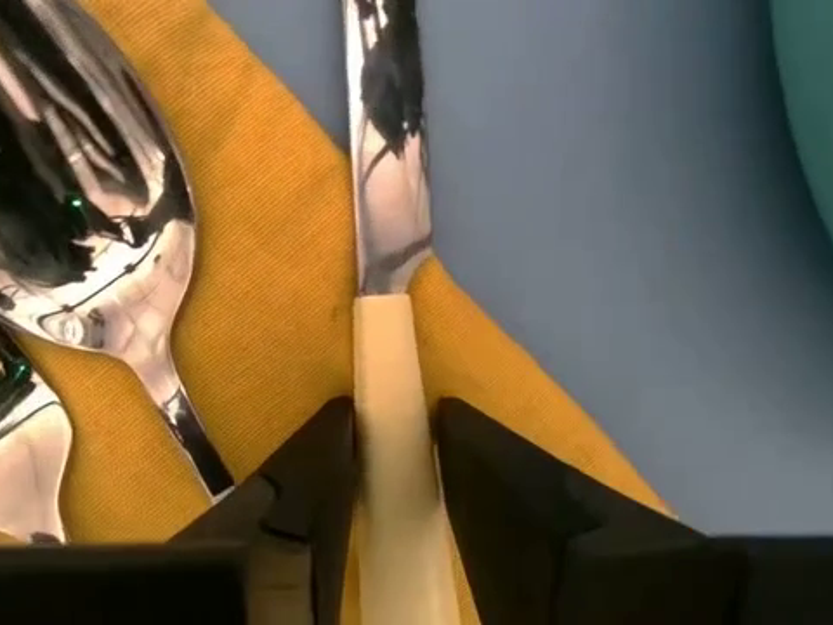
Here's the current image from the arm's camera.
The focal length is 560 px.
After rotating the image 180 degrees, does the knife at pixel 387,243 appear to the left of the spoon at pixel 37,157? Answer: Yes
Would shifting the knife at pixel 387,243 a little to the left in the picture bring it closer to the spoon at pixel 37,157 there? Answer: Yes
